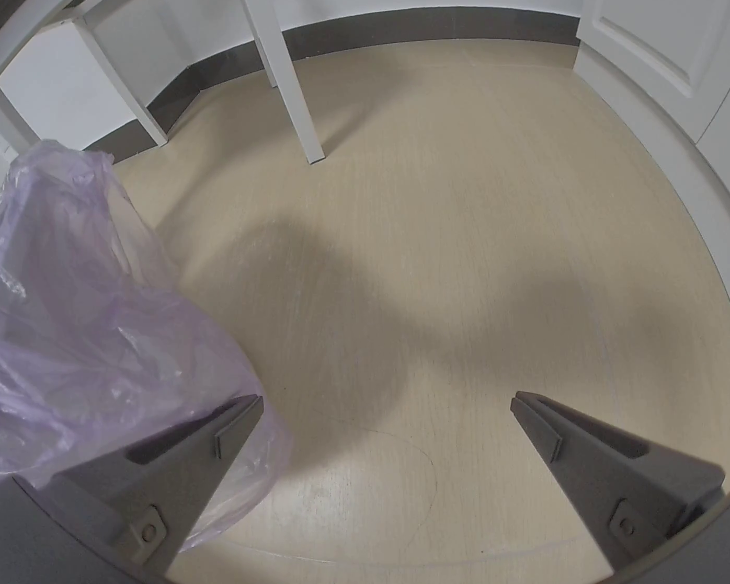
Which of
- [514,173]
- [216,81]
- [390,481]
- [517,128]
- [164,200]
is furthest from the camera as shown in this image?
[216,81]

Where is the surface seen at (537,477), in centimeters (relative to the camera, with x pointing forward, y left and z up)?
(18.6, -14.7, -16.6)

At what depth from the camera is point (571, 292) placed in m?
0.24

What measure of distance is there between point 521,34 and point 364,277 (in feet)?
2.77

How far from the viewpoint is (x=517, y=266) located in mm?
265

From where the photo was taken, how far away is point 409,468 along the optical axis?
8.40 inches

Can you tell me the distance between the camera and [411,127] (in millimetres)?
385

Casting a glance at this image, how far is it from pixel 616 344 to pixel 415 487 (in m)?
0.24

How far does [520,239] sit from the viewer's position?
0.28 metres

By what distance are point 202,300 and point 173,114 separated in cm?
64.7

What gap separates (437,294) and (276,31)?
1.111 ft

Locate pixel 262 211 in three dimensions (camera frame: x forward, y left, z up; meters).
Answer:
(0.363, 0.147, 0.112)

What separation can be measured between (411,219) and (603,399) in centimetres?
28.4

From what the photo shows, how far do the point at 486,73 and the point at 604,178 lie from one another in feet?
1.14

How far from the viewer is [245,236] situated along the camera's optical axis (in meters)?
0.35

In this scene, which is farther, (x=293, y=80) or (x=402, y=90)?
(x=402, y=90)

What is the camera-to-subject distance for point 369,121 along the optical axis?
40.9 cm

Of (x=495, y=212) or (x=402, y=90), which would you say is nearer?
(x=495, y=212)

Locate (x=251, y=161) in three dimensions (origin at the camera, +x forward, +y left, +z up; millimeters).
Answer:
(421, 201, 222)

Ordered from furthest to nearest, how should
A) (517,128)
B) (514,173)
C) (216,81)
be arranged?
(216,81)
(517,128)
(514,173)

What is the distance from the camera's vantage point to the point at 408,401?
236 millimetres

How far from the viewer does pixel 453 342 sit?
249mm

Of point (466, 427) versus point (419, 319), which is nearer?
point (466, 427)
